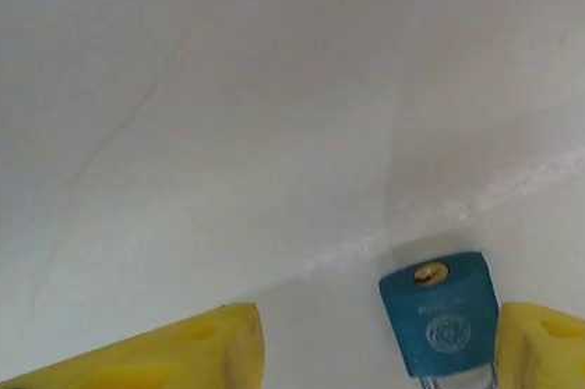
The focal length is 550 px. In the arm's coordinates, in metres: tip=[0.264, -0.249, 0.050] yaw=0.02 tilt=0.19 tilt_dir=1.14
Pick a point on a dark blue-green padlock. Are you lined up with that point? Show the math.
Dark blue-green padlock: at (440, 301)
Going straight down, the gripper lands at: (367, 241)
Offset right in the image ≈ 0.016 m
Offset up in the image ≈ -0.010 m
Image right, in the arm's axes = (cos(yaw), sin(yaw)) = (cos(0.02), sin(0.02)) = (1.000, 0.020)
Image up, in the arm's axes = (-sin(yaw), cos(yaw)) = (-0.020, 1.000)
Move = offset right * image right + offset up * image up = 0.016 * (1.000, 0.020) + (-0.010) * (-0.020, 1.000) = (0.016, -0.010) m
Goal = tip + move = (0.264, -0.249) + (0.016, -0.010) = (0.280, -0.259) m
Distance to move = sqrt(0.016^2 + (-0.010)^2) = 0.019 m
Lined up (within 0.02 m)? 0.019 < 0.02, so yes
